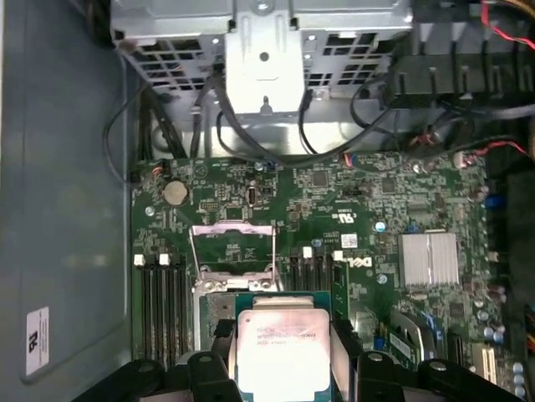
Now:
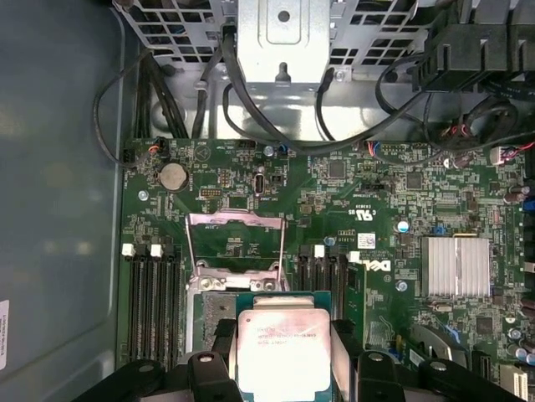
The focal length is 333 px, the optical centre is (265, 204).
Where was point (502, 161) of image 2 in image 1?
[464, 164]
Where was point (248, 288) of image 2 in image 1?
[247, 288]
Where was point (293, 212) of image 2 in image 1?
[284, 219]
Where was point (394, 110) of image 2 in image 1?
[368, 125]
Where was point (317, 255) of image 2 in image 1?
[305, 256]
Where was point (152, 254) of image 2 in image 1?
[160, 262]
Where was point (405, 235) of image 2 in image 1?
[383, 234]
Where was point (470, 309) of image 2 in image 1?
[443, 296]
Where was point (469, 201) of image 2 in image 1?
[437, 201]
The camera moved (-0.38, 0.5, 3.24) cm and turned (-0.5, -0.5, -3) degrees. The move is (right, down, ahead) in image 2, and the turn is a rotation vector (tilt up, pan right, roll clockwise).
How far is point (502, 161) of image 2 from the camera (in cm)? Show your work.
Same point in image 1: (464, 164)
Lens distortion: small
Without the rotation = (464, 164) rotated by (0.5, 0.5, 3) degrees = (470, 171)
Shift in x = 470 - 502 = -32 px
Pixels from centre = 470 - 265 = 205 px
Depth = (focal length × move right - pixels from centre × move ahead) / shift = (333 × (-0.38) - 205 × 3.24) / (-32) = (-126.54 - 664.2) / (-32) = -790.74 / (-32) = 24.7 cm
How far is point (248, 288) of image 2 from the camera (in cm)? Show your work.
Same point in image 1: (247, 288)
Lens distortion: small
Without the rotation = (247, 288) rotated by (0.5, 0.5, 3) degrees = (246, 284)
Shift in y = 284 - 288 = -4 px, too small to triangulate
Depth by eye ≈ 24.1 cm
